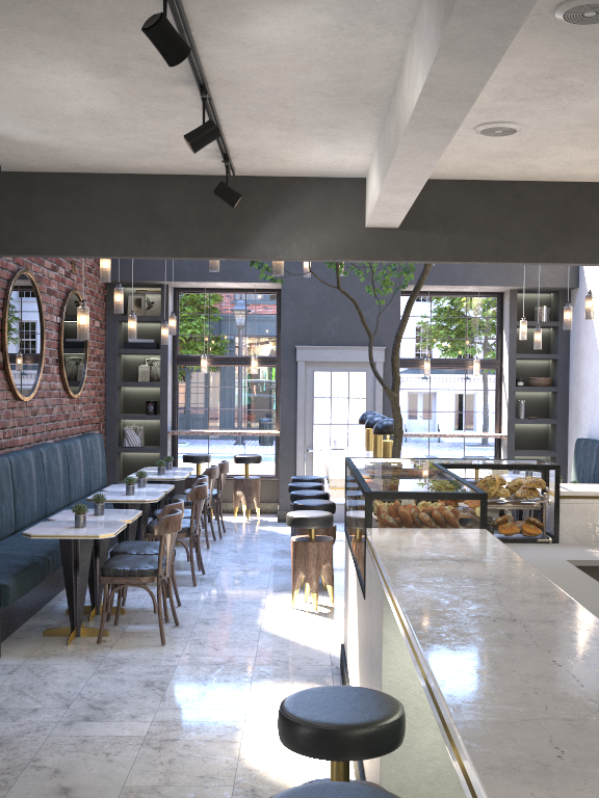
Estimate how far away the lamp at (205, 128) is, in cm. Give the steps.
Edges: (202, 98), (218, 138)
Actual span ≈ 18.2 cm
Span in pixels = √((218 − 202)² + (138 − 98)²) = 43 px
Focal length ≈ 920 px
Depth = focal length × actual span ÷ span in pixels = 920 × 18.2 ÷ 43 = 389.4 cm
